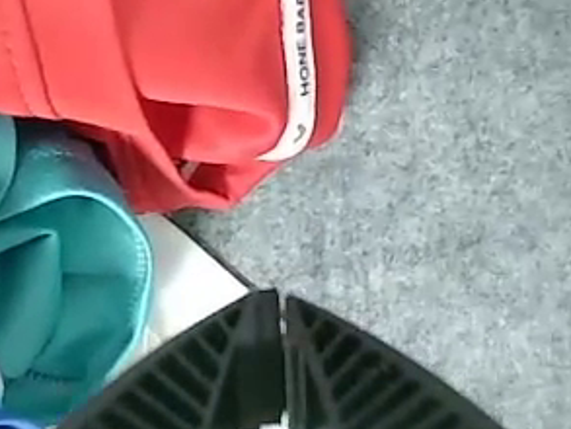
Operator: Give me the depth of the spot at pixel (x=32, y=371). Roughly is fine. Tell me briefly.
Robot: Close to 24 centimetres.
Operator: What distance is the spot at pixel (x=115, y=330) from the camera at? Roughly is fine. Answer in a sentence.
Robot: That's 23 centimetres.
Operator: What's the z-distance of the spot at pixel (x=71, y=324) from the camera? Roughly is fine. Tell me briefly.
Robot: Close to 24 centimetres.
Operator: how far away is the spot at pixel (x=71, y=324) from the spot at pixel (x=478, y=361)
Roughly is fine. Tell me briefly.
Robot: ~11 centimetres
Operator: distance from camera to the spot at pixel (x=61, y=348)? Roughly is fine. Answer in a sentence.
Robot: Its depth is about 24 centimetres.
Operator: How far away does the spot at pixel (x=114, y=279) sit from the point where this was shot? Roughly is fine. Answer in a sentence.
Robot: The depth is 23 centimetres.
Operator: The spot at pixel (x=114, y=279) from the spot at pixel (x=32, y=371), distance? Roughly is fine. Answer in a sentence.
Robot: It's about 4 centimetres.
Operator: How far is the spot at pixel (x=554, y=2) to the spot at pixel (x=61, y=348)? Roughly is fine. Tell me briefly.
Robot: approx 16 centimetres
